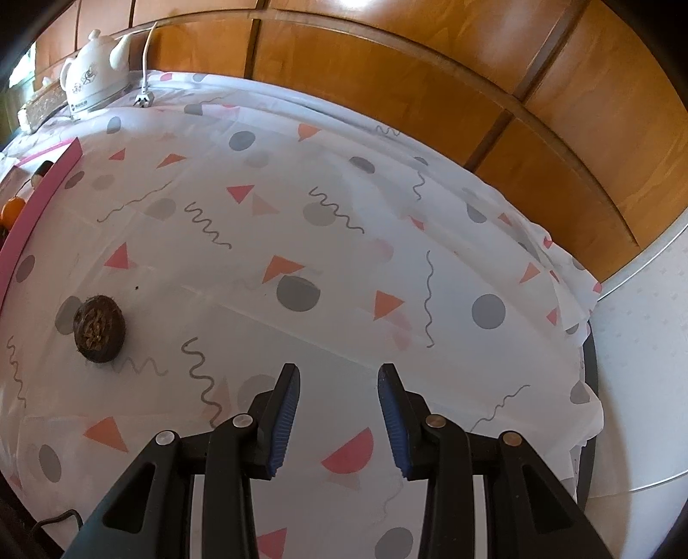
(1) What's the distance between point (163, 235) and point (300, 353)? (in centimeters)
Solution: about 14.4 cm
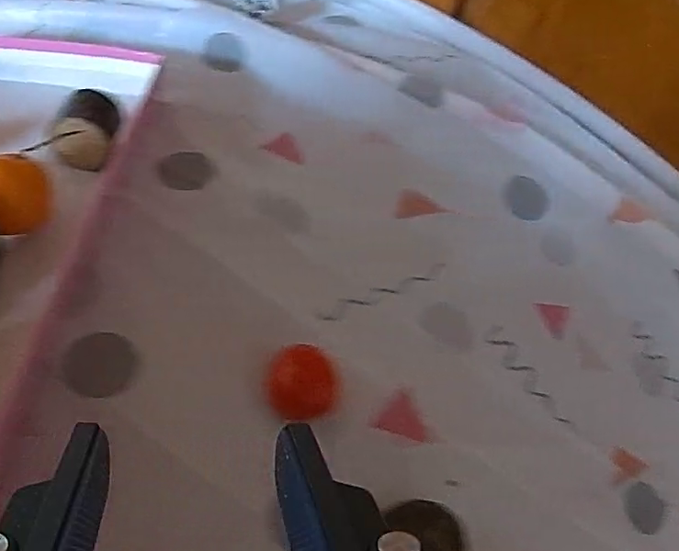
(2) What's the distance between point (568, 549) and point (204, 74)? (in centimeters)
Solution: about 33.8 cm
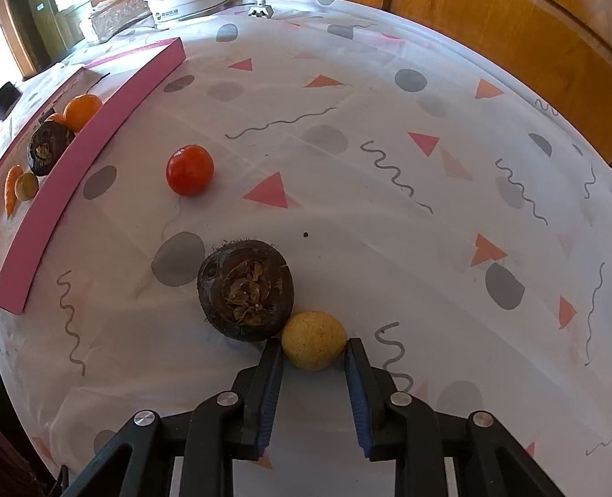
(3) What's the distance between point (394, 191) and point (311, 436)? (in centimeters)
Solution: about 14.0 cm
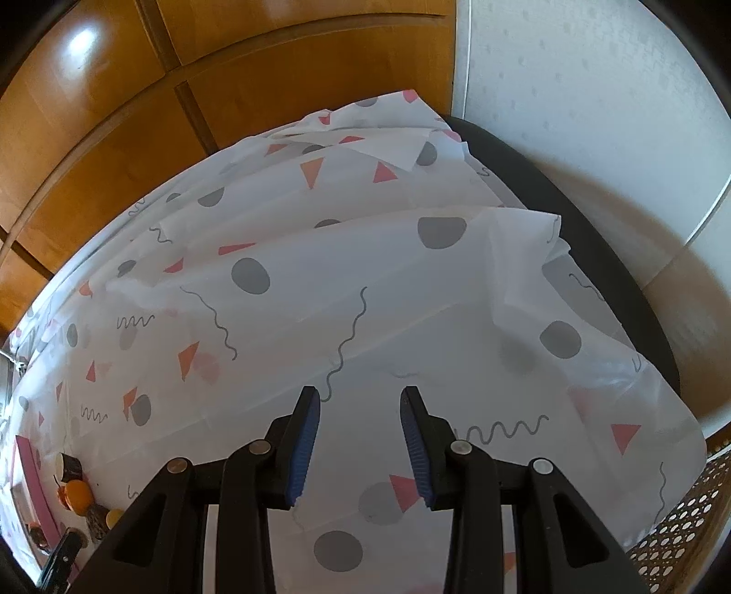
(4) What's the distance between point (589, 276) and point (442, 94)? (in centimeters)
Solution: about 36.1 cm
